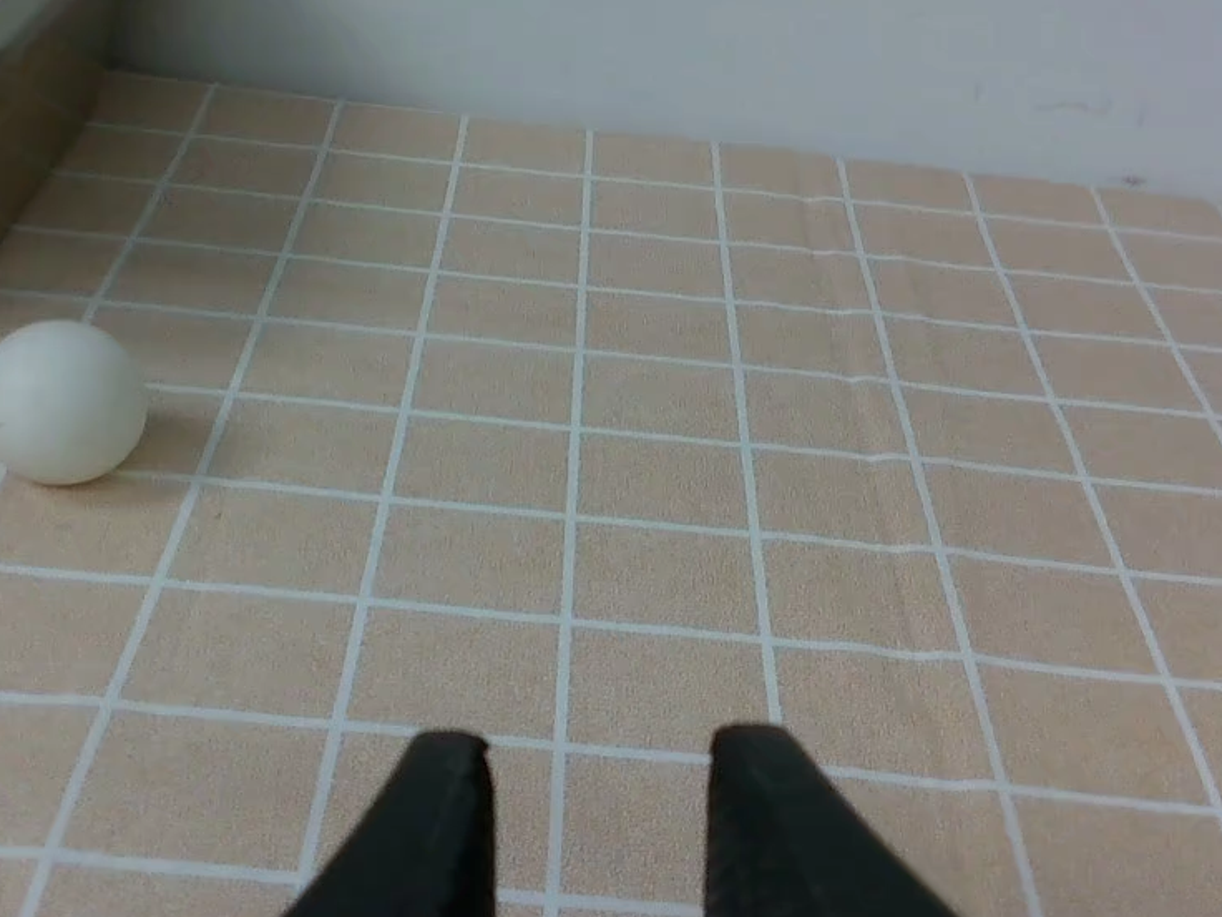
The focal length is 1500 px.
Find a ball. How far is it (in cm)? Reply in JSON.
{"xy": [62, 392], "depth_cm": 36.1}
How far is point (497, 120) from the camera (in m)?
0.587
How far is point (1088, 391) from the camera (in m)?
0.469
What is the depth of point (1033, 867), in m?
0.314
